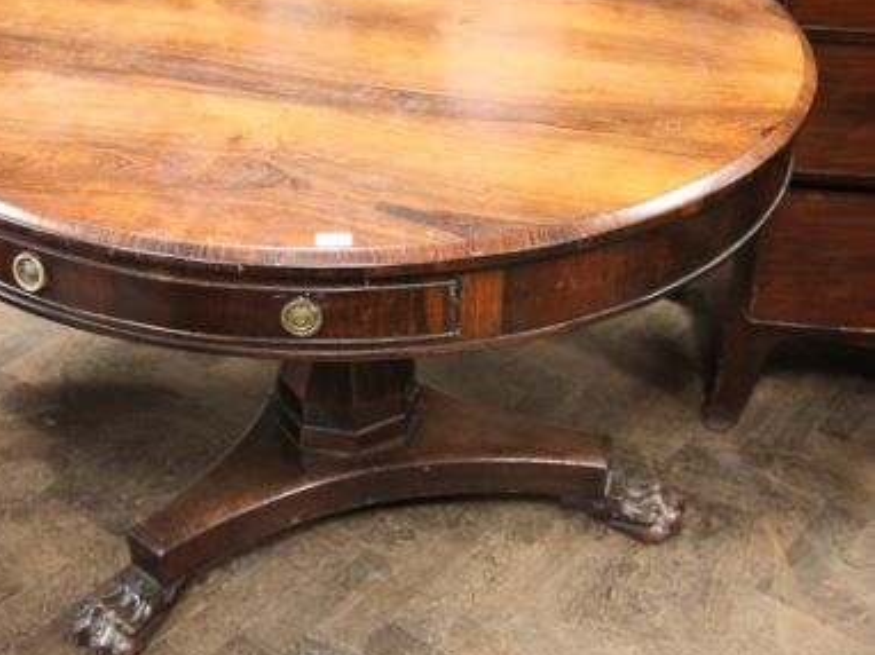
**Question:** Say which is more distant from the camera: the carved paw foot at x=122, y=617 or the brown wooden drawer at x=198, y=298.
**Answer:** The carved paw foot, I'd say.

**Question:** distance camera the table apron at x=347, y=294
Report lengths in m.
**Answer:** Looks like 2.354 m.

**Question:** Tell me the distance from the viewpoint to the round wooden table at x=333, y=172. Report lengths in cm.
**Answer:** The depth is 246.3 cm.

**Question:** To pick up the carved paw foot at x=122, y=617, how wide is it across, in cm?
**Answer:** 10.3 cm wide.

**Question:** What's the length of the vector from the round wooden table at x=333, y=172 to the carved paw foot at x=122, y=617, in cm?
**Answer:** The distance is about 89.5 cm.

